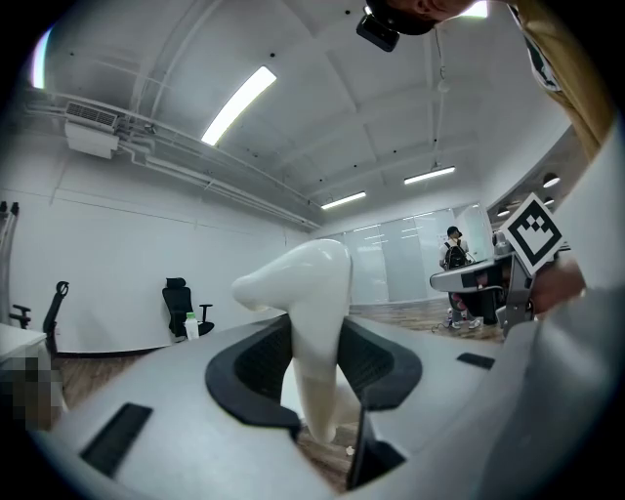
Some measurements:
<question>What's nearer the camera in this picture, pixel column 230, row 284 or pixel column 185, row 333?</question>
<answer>pixel column 185, row 333</answer>
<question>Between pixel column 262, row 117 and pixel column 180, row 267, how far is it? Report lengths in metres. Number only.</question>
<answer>2.93</answer>
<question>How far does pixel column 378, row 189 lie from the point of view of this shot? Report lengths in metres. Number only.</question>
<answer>4.30</answer>
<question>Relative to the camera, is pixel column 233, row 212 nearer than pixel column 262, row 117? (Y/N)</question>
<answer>N</answer>
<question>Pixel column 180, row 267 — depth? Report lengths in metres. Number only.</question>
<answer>1.92</answer>
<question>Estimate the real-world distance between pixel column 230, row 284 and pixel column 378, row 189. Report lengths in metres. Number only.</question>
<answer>4.84</answer>
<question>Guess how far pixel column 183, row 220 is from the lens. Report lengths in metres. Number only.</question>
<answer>2.06</answer>
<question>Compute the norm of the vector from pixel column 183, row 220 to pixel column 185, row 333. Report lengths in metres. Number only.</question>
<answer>1.83</answer>
